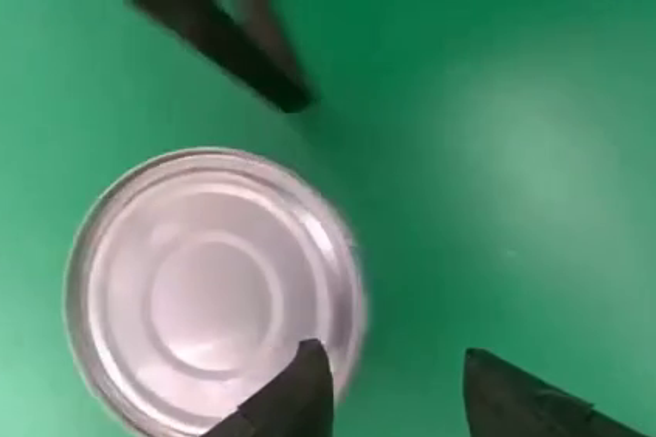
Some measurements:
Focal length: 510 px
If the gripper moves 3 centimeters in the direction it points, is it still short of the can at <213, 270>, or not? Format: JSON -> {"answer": true}
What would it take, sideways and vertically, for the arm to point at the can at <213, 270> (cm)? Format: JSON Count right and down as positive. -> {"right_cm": -5.1, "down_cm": -0.7}
